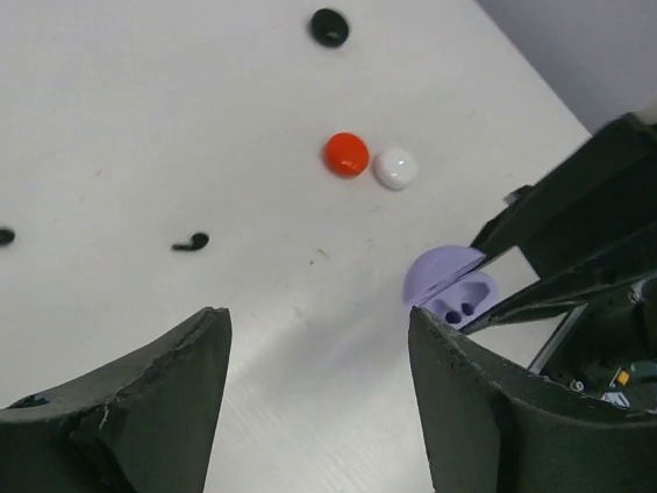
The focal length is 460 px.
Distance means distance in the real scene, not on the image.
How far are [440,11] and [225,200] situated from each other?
1.494 feet

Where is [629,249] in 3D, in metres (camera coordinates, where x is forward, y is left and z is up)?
(0.210, -0.138, -0.001)

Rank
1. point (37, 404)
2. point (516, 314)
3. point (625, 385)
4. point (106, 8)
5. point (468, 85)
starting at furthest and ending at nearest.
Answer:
point (468, 85), point (625, 385), point (106, 8), point (516, 314), point (37, 404)

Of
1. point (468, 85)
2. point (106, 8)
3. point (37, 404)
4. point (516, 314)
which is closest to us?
point (37, 404)

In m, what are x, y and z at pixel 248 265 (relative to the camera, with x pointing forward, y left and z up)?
(0.418, 0.074, -0.018)

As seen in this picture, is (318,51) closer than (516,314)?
No

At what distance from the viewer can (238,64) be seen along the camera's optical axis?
0.497 meters

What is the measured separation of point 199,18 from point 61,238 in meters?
0.289

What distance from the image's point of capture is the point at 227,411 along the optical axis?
36.6cm

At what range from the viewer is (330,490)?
373 millimetres

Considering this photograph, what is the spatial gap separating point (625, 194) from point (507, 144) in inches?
16.35

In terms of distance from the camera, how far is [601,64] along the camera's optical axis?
66.9 cm

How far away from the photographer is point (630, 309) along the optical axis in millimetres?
491

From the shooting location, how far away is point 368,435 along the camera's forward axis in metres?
0.402

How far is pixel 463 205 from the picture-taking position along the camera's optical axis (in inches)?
21.42

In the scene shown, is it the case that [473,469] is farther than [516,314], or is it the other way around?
[516,314]

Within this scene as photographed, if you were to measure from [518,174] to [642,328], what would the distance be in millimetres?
231

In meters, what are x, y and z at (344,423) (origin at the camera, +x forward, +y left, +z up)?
(0.397, -0.014, -0.157)

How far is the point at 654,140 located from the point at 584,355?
39.0 cm

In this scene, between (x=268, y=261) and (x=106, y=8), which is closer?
(x=268, y=261)

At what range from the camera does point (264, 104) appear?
0.491 meters

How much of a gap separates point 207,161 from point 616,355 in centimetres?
48.8

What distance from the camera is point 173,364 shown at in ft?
0.307
